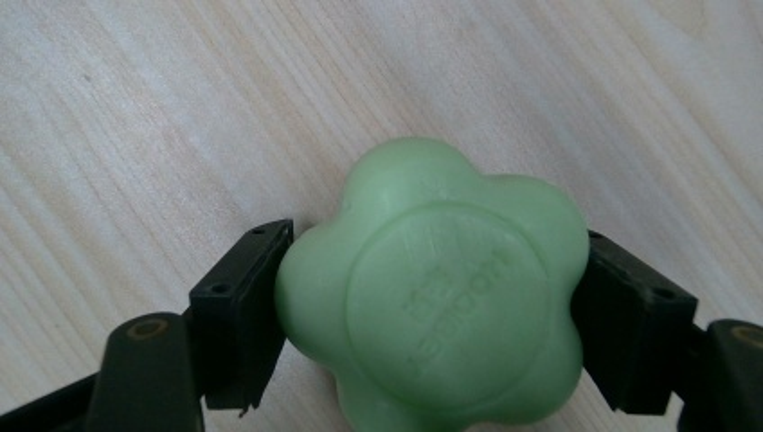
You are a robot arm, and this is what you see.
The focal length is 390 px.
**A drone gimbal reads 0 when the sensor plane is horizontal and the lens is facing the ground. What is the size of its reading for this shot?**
4 deg.

